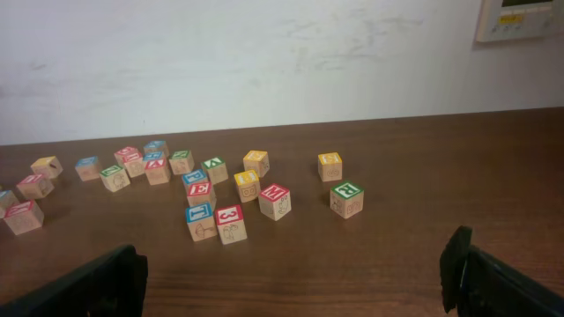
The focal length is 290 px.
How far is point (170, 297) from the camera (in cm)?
28.1
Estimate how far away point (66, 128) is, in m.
0.659
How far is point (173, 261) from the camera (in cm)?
32.2
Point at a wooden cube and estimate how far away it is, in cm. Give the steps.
Pixel: (275, 203)
Endpoints: (273, 184), (276, 220)
Span in the image = √((276 - 273)² + (220 - 184)²) = 36 px
True span ≈ 4.6 cm
Distance from the camera = focal length × true span / span in the image = 290 × 4.6 / 36 = 37.1 cm
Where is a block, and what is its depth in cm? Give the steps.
Pixel: (347, 193)
Endpoints: (346, 181), (346, 217)
Span in the image = 217 - 181 = 36 px
True span ≈ 4.5 cm
Distance from the camera = focal length × true span / span in the image = 290 × 4.5 / 36 = 36.2 cm
